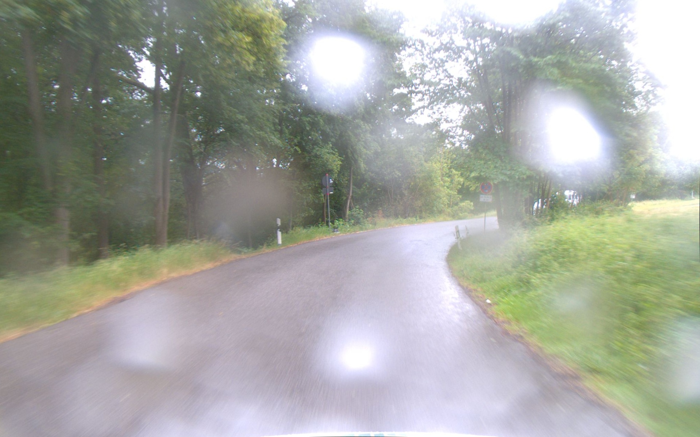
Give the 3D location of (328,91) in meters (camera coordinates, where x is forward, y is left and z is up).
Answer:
(34.56, 1.60, 6.92)

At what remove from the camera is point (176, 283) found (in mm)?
11433

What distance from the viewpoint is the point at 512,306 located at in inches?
370

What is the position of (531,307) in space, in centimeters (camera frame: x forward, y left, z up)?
(904, -270, -136)

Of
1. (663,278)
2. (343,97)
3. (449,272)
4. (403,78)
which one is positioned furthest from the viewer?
(343,97)

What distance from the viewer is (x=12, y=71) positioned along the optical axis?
19.6 meters

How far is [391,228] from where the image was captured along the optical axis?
3724 cm

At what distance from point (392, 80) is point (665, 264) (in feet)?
38.3

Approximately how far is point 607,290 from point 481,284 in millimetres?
4230

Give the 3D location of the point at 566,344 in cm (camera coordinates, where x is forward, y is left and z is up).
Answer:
(690, -247, -145)

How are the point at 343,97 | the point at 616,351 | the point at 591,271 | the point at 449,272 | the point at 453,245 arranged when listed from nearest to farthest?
the point at 616,351 < the point at 591,271 < the point at 449,272 < the point at 453,245 < the point at 343,97

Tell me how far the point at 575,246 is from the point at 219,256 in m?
9.53

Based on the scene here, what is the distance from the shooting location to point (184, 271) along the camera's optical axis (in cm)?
1346

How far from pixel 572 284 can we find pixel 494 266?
4.31 metres

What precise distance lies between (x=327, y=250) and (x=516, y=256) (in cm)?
860

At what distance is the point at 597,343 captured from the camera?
6708mm

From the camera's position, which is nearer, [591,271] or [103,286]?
[591,271]

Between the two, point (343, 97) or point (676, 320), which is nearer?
point (676, 320)

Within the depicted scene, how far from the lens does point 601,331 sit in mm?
7184

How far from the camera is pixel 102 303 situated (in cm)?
948

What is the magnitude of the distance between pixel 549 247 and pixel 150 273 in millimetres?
8016

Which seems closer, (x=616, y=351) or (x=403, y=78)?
(x=616, y=351)

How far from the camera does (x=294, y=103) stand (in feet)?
105
